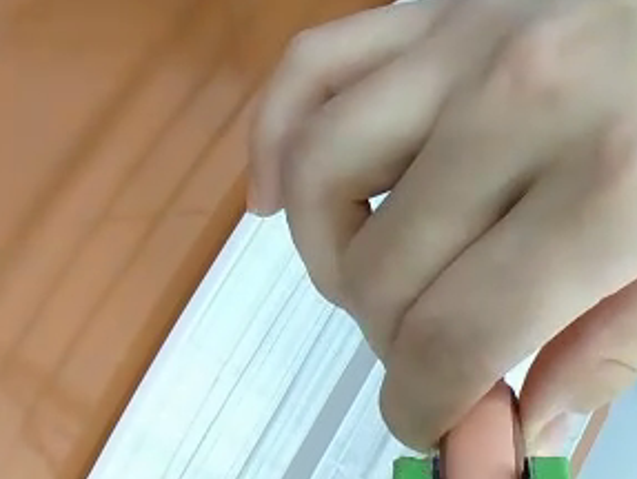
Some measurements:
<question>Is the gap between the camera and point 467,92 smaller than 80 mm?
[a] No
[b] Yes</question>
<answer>a</answer>
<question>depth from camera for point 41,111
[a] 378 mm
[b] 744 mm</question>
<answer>a</answer>
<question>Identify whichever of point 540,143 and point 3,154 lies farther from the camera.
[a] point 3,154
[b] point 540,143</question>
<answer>a</answer>
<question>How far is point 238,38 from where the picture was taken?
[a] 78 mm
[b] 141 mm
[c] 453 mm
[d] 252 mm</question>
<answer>c</answer>
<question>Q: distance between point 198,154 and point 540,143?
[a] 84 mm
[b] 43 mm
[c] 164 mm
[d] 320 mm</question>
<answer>d</answer>
